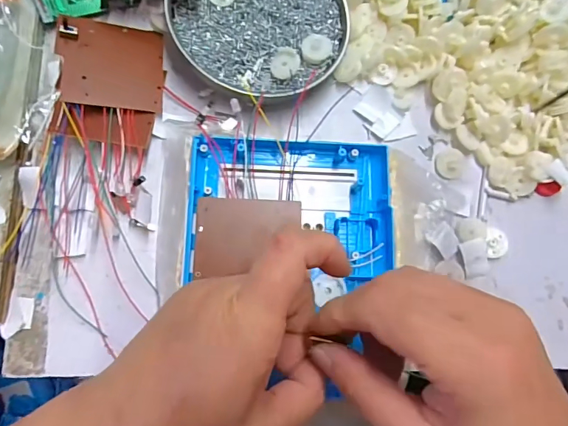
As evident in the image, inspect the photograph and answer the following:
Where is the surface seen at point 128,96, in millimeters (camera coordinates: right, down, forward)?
(-113, -85, 303)

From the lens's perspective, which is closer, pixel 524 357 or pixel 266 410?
pixel 524 357

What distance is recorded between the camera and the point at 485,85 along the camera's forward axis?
1.081 feet

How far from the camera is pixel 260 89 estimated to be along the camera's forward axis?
31.8 centimetres

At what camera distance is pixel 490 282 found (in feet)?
1.039

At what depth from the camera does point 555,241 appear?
0.331 metres

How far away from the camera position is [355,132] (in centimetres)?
33.1

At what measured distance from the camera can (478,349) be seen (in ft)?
0.482

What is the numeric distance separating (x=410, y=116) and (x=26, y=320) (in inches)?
12.59

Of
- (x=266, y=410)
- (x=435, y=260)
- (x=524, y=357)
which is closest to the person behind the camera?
(x=524, y=357)

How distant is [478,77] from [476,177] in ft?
0.267

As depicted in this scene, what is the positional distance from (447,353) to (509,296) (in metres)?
0.205

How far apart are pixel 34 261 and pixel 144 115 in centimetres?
12.8

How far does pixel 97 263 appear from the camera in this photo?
294 millimetres

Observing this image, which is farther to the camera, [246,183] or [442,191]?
[442,191]

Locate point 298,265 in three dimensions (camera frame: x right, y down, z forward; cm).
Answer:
(0.6, 2.2, 17.1)

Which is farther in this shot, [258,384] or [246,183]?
[246,183]

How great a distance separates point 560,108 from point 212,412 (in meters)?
0.341

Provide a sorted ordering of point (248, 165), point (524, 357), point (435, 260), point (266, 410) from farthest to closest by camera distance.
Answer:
point (435, 260) > point (248, 165) > point (266, 410) > point (524, 357)

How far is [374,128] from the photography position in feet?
1.086

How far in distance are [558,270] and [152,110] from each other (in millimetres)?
335

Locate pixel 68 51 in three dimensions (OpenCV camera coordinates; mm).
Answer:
(-154, -116, 297)

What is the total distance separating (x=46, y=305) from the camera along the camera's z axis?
0.284 m
